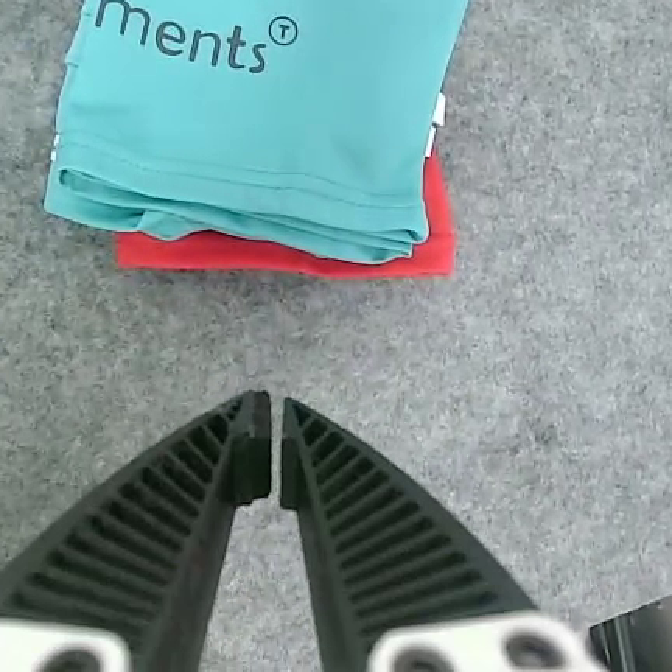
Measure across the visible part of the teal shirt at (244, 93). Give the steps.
Physical span ≈ 14.8 cm
Endpoints: (63, 85), (444, 102)
Span in pixels = √((444 − 63)² + (102 − 85)²) = 381 px
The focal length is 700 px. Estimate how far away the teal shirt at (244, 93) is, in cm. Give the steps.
Distance from the camera = focal length × physical span ÷ span in pixels = 700 × 14.8 ÷ 381 = 27.2 cm
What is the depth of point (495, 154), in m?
0.350
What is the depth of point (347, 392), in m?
0.321
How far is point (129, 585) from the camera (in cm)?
8.6
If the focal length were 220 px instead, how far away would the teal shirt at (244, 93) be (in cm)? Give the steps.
Distance from the camera = focal length × physical span ÷ span in pixels = 220 × 14.8 ÷ 381 = 8.5 cm
